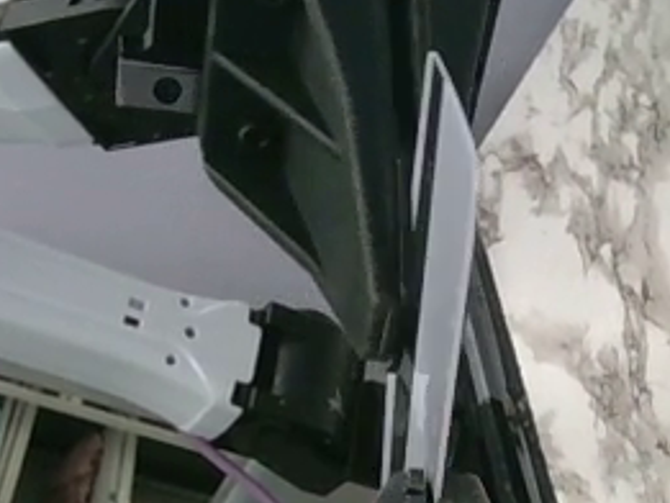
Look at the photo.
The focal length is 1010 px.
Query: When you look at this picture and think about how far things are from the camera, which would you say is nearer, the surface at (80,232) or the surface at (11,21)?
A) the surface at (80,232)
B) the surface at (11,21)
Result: B
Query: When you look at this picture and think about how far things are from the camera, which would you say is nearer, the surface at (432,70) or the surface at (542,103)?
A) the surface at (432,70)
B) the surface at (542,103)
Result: A
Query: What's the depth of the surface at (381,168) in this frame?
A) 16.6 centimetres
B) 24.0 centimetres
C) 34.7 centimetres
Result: A
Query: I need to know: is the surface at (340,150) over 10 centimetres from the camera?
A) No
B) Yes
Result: B
